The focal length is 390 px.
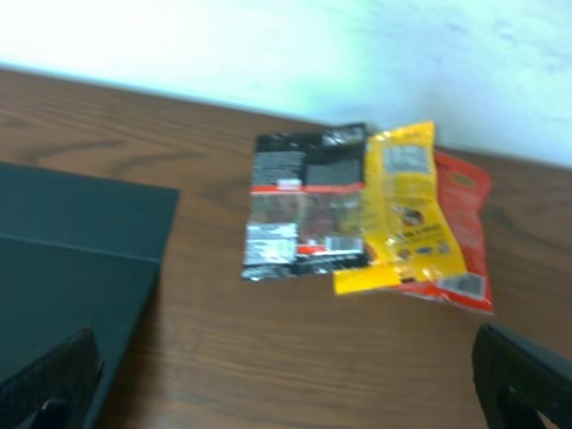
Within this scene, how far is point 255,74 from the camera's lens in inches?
16.17

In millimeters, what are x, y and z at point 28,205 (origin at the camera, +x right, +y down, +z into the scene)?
(-255, -9, 376)

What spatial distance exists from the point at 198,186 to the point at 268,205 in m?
0.078

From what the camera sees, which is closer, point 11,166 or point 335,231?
point 335,231

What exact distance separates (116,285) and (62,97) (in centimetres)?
23.5

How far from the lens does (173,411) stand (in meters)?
0.323

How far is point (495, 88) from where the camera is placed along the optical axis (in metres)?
0.380

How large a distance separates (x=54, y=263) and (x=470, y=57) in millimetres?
426

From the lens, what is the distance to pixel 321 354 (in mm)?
350

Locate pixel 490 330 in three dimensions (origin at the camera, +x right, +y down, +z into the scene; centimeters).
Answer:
(4.7, 2.6, 8.8)

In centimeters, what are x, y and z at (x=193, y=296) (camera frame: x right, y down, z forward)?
(-8.6, 7.6, 35.9)

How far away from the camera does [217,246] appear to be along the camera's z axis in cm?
37.9

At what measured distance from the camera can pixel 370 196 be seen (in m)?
0.368

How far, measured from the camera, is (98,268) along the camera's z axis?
35.3 centimetres

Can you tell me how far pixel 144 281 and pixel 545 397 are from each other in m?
0.332

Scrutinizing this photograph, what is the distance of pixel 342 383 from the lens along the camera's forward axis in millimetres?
342

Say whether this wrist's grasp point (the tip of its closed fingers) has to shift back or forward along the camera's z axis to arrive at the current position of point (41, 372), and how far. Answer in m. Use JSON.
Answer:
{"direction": "back", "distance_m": 0.022}

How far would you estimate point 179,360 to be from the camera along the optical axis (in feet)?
1.110

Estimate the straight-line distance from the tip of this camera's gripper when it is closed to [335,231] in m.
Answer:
0.270

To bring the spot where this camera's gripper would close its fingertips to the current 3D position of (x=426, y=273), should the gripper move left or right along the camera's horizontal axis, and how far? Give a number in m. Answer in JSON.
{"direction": "right", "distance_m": 0.125}

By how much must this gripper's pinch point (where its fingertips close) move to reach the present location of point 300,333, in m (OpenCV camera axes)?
(0.015, 0.074, 0.260)

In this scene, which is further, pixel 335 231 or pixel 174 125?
pixel 174 125

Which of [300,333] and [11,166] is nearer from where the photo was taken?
[300,333]

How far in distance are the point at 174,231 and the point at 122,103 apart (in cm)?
16.9

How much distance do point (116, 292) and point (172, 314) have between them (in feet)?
0.173
